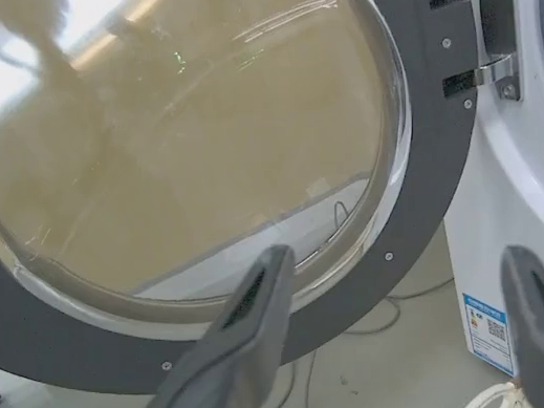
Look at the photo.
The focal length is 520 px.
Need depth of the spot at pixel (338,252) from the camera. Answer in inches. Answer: 16.8 inches
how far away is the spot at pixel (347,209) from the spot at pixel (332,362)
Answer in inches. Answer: 18.1 inches
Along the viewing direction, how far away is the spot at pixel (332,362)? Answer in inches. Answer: 31.6 inches
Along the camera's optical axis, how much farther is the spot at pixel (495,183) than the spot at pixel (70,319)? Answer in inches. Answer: 3.1 inches
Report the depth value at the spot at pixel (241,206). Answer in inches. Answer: 15.6 inches
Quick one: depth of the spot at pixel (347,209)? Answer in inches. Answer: 16.3 inches
